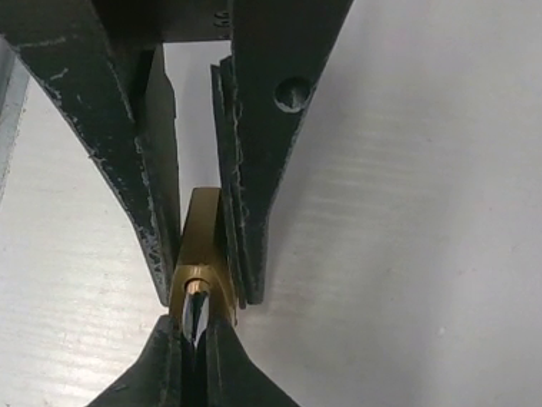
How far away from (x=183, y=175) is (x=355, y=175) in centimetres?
6.1

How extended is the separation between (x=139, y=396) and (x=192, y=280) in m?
0.058

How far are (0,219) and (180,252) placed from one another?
9.9cm

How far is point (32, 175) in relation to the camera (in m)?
0.209

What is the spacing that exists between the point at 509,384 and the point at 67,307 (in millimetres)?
151

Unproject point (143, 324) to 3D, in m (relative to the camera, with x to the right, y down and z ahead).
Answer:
(-0.045, 0.043, 0.192)

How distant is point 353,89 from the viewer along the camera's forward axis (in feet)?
0.681

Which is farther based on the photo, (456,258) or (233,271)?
(456,258)

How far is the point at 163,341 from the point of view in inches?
4.58

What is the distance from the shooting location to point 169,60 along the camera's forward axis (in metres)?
0.215

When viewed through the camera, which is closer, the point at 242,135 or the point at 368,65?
the point at 242,135

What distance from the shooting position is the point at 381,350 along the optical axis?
0.185 meters

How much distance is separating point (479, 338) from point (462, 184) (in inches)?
2.02

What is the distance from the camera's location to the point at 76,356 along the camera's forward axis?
0.190 meters

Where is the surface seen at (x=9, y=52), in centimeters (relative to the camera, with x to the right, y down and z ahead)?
(-10.8, -6.3, 22.6)

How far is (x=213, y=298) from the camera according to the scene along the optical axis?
0.146m

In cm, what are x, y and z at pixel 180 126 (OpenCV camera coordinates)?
(-3.4, -2.8, 20.9)

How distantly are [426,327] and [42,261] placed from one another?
0.138m

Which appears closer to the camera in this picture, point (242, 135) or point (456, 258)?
point (242, 135)

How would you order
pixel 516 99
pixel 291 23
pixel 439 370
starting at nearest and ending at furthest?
pixel 291 23, pixel 439 370, pixel 516 99

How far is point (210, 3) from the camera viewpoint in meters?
0.129

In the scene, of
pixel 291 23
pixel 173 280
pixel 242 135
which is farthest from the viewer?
pixel 173 280

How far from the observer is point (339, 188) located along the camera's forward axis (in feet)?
0.653
